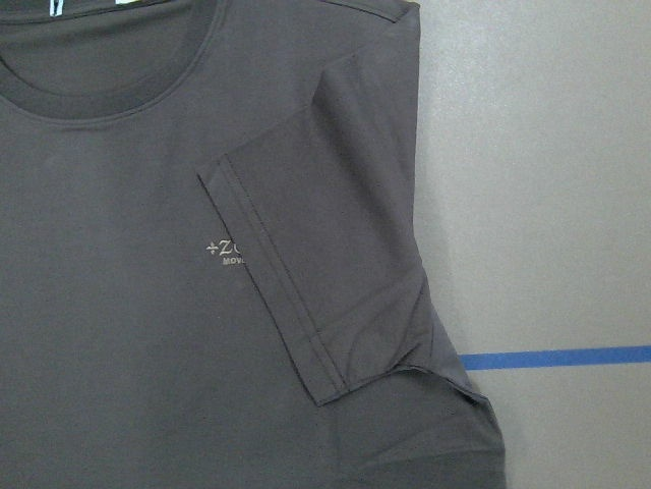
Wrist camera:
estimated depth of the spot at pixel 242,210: 31 cm.
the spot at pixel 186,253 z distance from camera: 31 cm.
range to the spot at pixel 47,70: 33 cm.
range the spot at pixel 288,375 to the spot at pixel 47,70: 27 cm.
